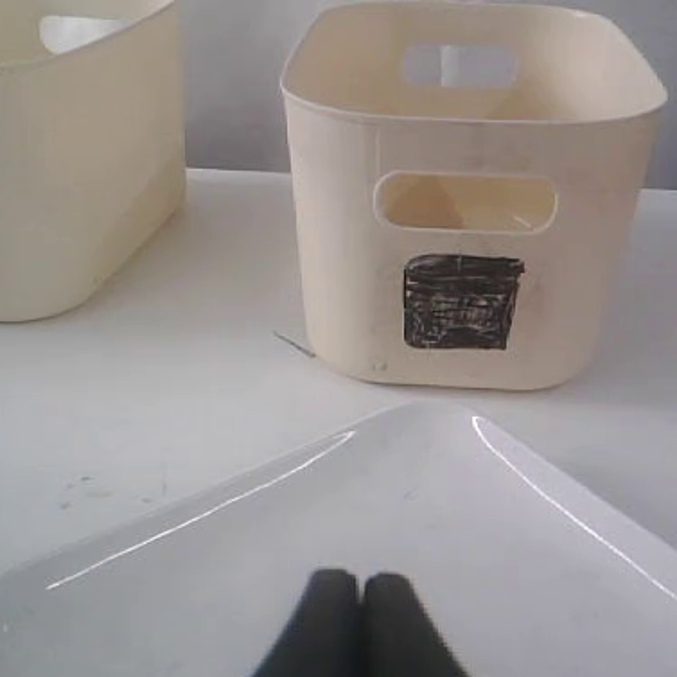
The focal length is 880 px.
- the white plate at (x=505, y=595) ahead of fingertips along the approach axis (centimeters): 19.4
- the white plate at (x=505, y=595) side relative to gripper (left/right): right
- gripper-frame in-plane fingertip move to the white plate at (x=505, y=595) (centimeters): 6.0 to the right, then 12.3 down
